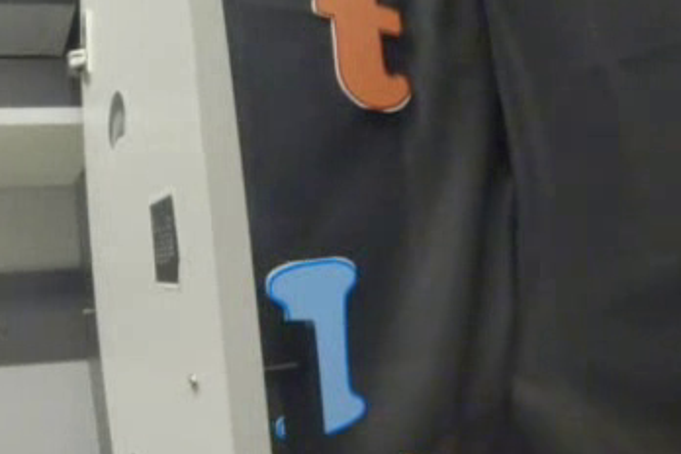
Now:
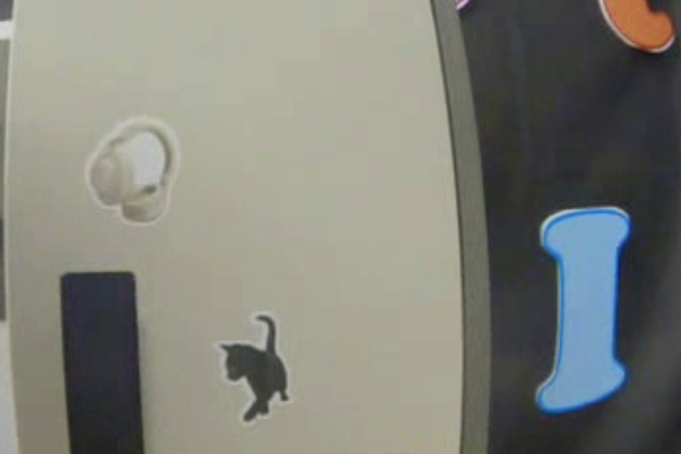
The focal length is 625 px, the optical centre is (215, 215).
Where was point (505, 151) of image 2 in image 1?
hidden
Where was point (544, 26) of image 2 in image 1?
[278, 93]
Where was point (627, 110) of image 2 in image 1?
[357, 167]
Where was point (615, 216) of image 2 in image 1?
[342, 265]
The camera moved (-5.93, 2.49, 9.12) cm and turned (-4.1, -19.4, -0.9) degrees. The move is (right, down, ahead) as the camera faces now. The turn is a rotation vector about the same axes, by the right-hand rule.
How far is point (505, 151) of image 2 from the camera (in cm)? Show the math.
Match in image 1: hidden, so can't triangulate
Estimated depth: about 79.0 cm
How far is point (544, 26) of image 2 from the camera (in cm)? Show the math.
Match in image 1: (278, 93)
Lens distortion: too large to triangulate
Estimated depth: about 80.2 cm
